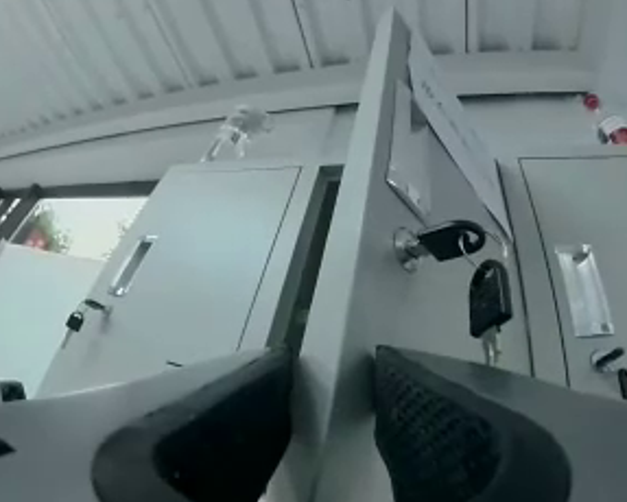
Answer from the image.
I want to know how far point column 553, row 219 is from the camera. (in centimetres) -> 32.7 centimetres.
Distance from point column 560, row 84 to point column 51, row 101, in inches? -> 124.2 inches.
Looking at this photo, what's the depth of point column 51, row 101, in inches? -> 77.2 inches.
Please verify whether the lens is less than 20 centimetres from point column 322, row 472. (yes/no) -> Yes.
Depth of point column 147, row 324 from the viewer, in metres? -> 0.408 metres.
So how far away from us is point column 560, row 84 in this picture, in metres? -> 0.993 metres.
